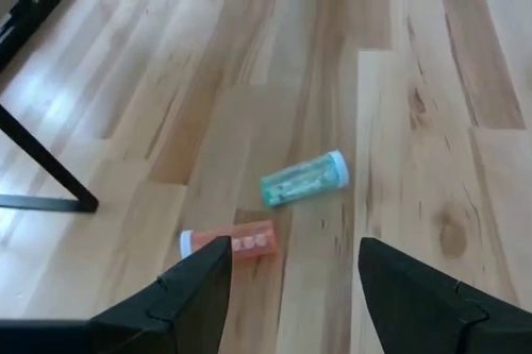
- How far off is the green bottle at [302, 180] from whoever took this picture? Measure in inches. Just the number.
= 9.8
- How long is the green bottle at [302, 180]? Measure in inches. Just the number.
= 2.5
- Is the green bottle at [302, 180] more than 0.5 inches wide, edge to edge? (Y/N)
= Y
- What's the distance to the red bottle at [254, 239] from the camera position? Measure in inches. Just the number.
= 9.1
